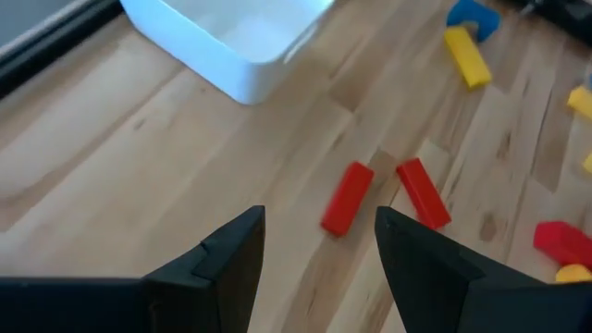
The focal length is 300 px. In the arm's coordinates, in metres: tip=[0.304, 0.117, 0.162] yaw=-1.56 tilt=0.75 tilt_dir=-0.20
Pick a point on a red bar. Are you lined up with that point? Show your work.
Red bar: at (564, 243)
Going straight down, the gripper lands at: (272, 262)
Gap right in the image: about 0.302 m
Gap up in the image: about 0.019 m
Image right, in the arm's axes = (cos(yaw), sin(yaw)) = (cos(-1.56), sin(-1.56)) = (0.011, -1.000)
Image up, in the arm's axes = (-sin(yaw), cos(yaw)) = (1.000, 0.011)
Move = gap right * image right + gap up * image up = 0.302 * (0.011, -1.000) + 0.019 * (1.000, 0.011) = (0.022, -0.302) m
Target = tip + move = (0.304, 0.117) + (0.022, -0.302) = (0.326, -0.185) m
Length of the move = sqrt(0.022^2 + (-0.302)^2) = 0.303 m
Lined up (within 0.02 m)? 0.303 >= 0.02, so no
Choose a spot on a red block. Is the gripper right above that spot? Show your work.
Red block: at (339, 213)
Going straight down, the gripper lands at: (272, 262)
Gap right in the image: about 0.061 m
Gap up in the image: about 0.044 m
Image right, in the arm's axes = (cos(yaw), sin(yaw)) = (cos(-1.56), sin(-1.56)) = (0.011, -1.000)
Image up, in the arm's axes = (-sin(yaw), cos(yaw)) = (1.000, 0.011)
Move = gap right * image right + gap up * image up = 0.061 * (0.011, -1.000) + 0.044 * (1.000, 0.011) = (0.045, -0.061) m
Target = tip + move = (0.304, 0.117) + (0.045, -0.061) = (0.349, 0.056) m
Length of the move = sqrt(0.045^2 + (-0.061)^2) = 0.076 m
Lined up (within 0.02 m)? 0.076 >= 0.02, so no
